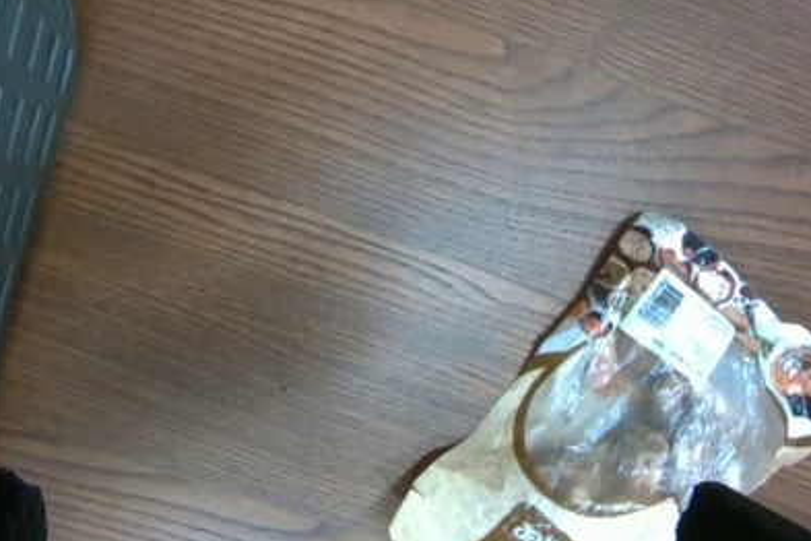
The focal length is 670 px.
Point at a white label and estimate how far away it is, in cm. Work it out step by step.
Position in the image: (675, 323)
Opposite edges: (642, 298), (722, 356)
Size in the image = sqrt((722 - 642)^2 + (356 - 298)^2) = 99 px
Real size: about 5.0 cm
Distance from the camera = focal length * real size / size in the image = 670 * 5.0 / 99 = 33.8 cm
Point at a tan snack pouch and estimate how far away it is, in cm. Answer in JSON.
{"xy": [675, 393], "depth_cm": 34.4}
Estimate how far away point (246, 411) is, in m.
0.373
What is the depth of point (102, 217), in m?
0.365
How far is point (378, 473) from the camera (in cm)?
37.8
